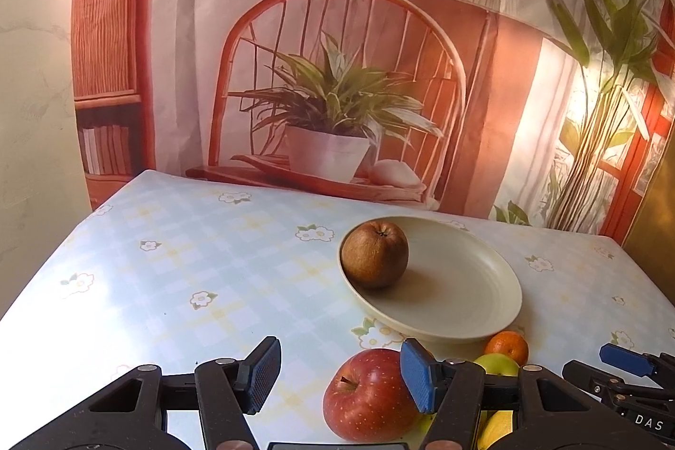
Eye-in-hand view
**Determine the physical width of the brownish apple seen at (375, 251).**
6.3 centimetres

**Determine the distance from the plate seen at (457, 292) to the brownish apple seen at (375, 251).**
10.9 centimetres

**Which has more distance from the camera: the plate seen at (457, 292) or the red apple seen at (368, 405)?**
the plate

**How far from the camera would you say the brownish apple seen at (375, 251) is?**
31.2 centimetres

